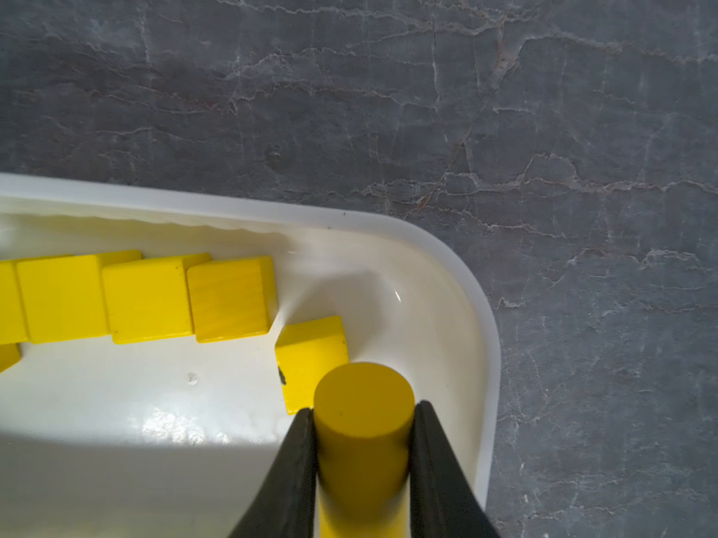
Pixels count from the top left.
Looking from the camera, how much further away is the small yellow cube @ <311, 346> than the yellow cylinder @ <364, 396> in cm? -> 4.4 centimeters
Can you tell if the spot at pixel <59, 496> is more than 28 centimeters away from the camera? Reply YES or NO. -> NO
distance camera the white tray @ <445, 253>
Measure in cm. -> 10.2 centimeters
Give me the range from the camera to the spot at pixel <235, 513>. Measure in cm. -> 16.0 centimeters
